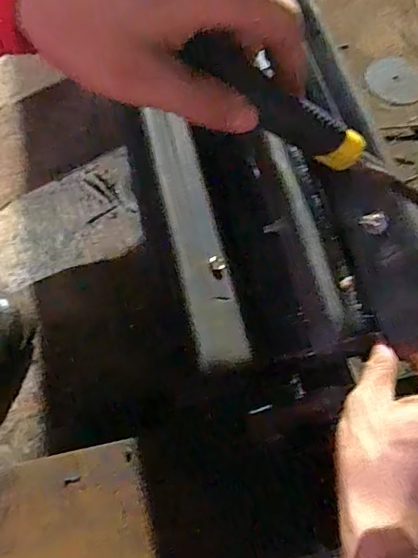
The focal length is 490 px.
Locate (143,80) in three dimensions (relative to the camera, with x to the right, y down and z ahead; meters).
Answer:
(-0.027, -0.081, 0.196)

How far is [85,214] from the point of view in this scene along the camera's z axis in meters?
0.678

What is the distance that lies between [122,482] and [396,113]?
663mm

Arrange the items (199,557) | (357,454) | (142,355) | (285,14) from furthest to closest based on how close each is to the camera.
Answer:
(142,355) > (199,557) > (357,454) > (285,14)

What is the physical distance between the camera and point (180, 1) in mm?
183

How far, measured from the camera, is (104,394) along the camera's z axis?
591 mm

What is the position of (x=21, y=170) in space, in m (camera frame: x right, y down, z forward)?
(-0.273, -0.158, 0.709)

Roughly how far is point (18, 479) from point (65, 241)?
1.201 ft

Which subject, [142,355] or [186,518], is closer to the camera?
[186,518]

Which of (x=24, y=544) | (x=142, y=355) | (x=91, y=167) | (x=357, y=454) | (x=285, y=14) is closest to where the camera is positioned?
(x=285, y=14)

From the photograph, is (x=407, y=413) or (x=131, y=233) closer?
(x=407, y=413)

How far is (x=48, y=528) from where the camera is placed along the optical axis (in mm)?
347

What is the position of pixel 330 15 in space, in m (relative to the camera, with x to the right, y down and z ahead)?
(0.210, -0.458, 0.815)

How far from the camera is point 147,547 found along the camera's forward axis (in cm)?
34.3

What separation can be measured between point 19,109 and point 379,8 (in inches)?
25.38

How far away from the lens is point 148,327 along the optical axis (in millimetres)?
622

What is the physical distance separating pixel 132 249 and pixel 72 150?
19.2 centimetres

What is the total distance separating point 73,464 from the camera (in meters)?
0.363

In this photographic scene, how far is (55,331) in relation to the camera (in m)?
0.618

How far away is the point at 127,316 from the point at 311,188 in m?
0.353

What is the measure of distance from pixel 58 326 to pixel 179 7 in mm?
498

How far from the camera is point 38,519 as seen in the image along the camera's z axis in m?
0.350

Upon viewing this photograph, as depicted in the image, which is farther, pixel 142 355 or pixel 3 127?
pixel 3 127
